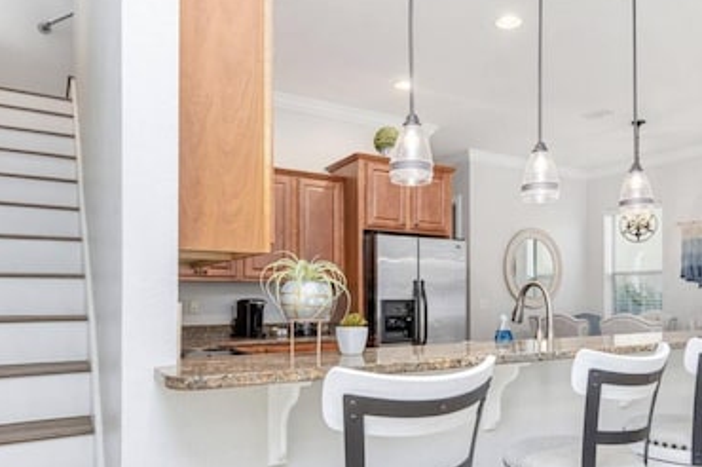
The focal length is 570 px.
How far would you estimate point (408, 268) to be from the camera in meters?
5.08

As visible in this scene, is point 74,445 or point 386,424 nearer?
point 386,424

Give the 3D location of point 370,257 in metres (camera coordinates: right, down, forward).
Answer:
(0.19, 0.22, 5.02)

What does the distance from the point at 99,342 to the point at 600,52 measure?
148 inches

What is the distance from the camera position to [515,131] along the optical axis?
5979mm

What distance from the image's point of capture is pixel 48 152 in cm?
382

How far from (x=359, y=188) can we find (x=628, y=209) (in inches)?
99.4

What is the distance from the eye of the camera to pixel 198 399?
152 centimetres

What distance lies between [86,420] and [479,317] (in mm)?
4968

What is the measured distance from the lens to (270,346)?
434 centimetres

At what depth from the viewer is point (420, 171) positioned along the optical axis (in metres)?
2.27

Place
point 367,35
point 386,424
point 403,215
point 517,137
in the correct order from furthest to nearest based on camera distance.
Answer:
1. point 517,137
2. point 403,215
3. point 367,35
4. point 386,424

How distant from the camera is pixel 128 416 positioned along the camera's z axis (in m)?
1.46

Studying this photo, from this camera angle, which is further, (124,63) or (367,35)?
(367,35)

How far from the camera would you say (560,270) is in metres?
7.07

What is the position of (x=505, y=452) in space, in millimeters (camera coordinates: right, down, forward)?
(527, 747, 1811)

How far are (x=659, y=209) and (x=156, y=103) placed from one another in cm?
665

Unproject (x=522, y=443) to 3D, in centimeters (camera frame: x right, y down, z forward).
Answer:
(58, 71, 179)

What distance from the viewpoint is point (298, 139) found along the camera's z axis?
5.37 meters

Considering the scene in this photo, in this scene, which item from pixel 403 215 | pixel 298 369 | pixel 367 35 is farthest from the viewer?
pixel 403 215

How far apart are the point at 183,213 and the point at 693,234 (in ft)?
20.8

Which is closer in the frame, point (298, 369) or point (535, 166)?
point (298, 369)

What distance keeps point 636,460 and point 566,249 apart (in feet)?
19.8
